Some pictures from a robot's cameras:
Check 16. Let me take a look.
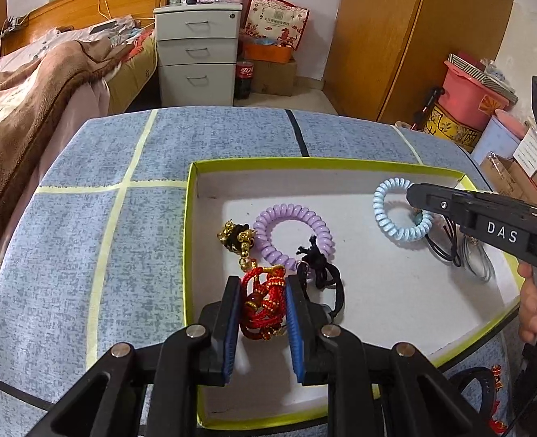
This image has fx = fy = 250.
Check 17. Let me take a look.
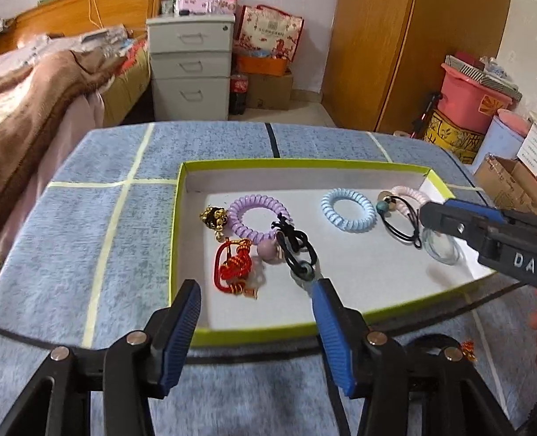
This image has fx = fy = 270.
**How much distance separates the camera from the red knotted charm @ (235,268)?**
176 mm

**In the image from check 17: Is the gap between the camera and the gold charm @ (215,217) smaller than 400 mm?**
yes

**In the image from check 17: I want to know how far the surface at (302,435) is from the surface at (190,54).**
1307 mm

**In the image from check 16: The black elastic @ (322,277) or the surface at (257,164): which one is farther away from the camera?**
the surface at (257,164)

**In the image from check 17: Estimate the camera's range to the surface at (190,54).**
1030 mm

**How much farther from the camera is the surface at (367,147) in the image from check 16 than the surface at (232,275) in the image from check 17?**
76 mm

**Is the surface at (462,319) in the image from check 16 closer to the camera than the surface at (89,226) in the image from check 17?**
yes

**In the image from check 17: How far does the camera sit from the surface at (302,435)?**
119 mm

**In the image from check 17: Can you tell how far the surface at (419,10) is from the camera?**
652 mm

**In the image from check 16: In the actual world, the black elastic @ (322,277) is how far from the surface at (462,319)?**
129 mm

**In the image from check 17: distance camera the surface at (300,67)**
1566 mm

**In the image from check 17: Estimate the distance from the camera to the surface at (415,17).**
676 mm

